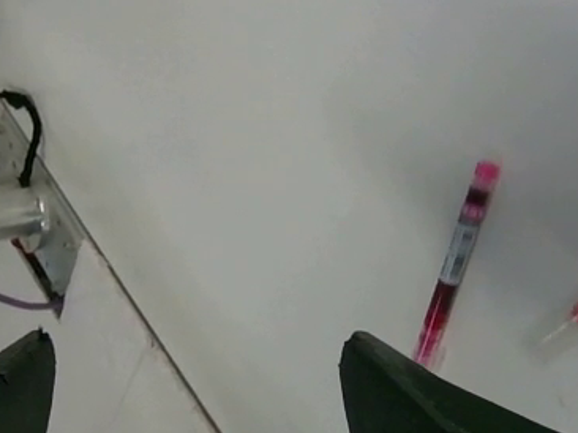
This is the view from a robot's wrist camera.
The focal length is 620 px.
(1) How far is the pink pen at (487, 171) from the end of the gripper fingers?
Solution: roughly 191 mm
